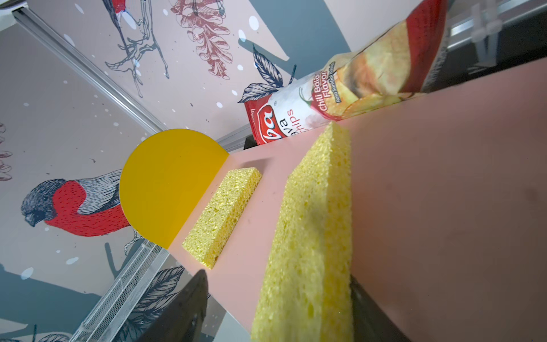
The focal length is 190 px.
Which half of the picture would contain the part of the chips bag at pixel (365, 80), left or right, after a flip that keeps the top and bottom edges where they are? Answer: left
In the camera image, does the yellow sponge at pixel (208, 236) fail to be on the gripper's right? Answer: yes
